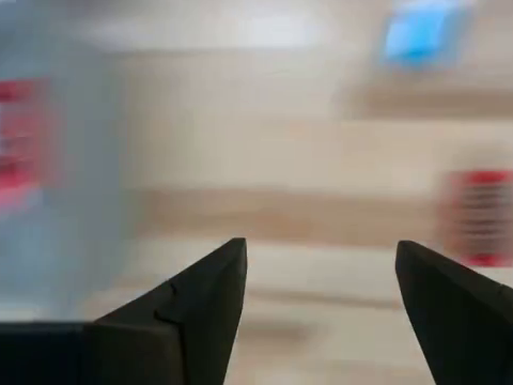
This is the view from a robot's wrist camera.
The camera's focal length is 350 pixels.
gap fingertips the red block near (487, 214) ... 17.3 cm
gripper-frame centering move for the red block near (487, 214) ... right: 12.2 cm, down: 3.8 cm
